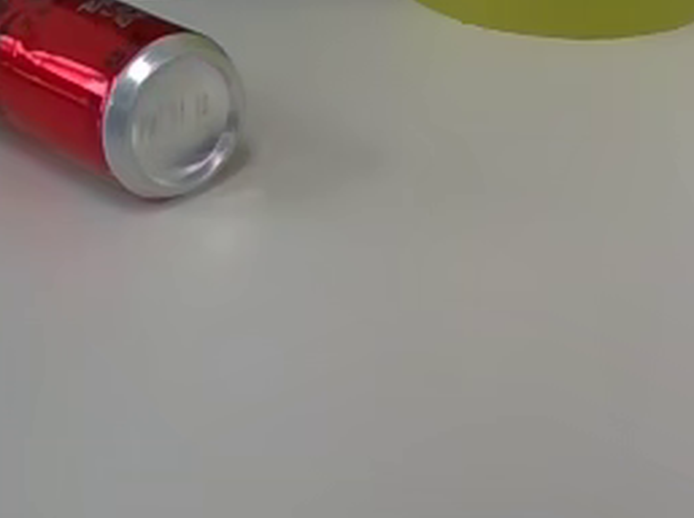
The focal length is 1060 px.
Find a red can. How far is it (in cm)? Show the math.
Position in the image: (152, 106)
Edge pixels: (48, 144), (119, 1)
Apparent size = √((119 - 48)² + (144 - 1)²) = 160 px
Actual size ≈ 4.9 cm
Depth = focal length · actual size / apparent size = 1060 · 4.9 / 160 = 32.5 cm
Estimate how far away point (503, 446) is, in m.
0.256
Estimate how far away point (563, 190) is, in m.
0.356
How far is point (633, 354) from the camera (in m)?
0.287
